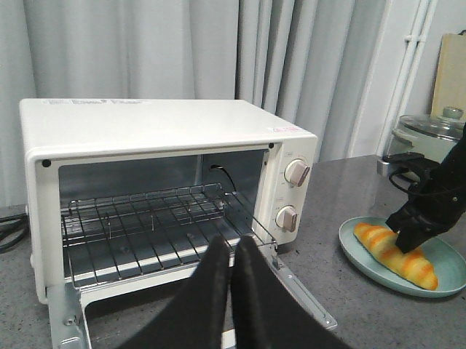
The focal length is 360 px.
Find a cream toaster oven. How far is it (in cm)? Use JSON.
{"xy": [136, 181], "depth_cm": 60.1}
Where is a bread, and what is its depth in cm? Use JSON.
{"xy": [411, 265], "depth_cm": 53.1}
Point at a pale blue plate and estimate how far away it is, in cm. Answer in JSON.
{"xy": [448, 263], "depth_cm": 57.9}
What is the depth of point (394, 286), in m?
0.510
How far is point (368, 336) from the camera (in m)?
0.434
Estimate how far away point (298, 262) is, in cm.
55.1
